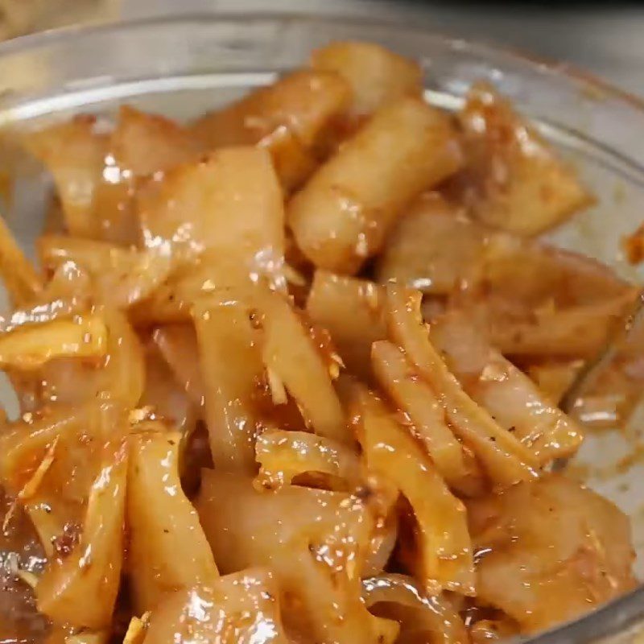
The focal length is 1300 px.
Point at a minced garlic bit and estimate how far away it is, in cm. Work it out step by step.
Pixel: (39, 473)
Opposite edges: (22, 500), (59, 436)
Size in the image = sqrt((59 - 22)^2 + (500 - 436)^2) = 74 px
Actual size ≈ 1.5 cm
Depth = focal length * actual size / size in the image = 1300 * 1.5 / 74 = 26.4 cm
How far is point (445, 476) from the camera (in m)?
0.261
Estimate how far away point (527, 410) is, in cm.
27.8
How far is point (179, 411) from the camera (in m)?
0.279
